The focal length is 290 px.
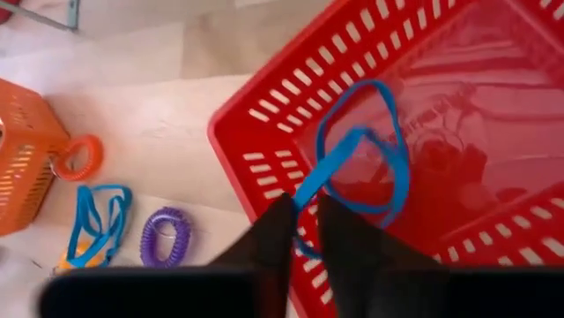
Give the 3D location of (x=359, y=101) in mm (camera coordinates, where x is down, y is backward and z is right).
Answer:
(-29, -151, 42)

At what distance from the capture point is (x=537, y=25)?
0.390ft

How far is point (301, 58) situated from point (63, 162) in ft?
0.903

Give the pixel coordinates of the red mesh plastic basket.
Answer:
(265, 119)

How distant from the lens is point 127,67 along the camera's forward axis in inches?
9.78

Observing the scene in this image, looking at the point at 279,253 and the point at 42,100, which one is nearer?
the point at 279,253

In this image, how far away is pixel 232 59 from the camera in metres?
0.195

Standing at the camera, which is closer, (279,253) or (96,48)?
(279,253)

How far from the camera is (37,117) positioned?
271mm

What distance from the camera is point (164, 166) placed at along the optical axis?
0.725 ft

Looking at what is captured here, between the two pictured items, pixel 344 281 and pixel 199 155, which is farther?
pixel 199 155

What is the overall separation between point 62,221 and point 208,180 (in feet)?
0.648

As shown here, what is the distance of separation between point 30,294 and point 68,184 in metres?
0.139

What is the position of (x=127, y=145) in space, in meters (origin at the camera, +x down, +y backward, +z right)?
(-0.010, -0.244, -0.131)

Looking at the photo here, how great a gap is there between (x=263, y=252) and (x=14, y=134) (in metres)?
0.283

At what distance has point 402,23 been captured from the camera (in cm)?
12.4

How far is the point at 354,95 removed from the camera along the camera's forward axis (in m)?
0.152

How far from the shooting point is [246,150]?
0.445 ft
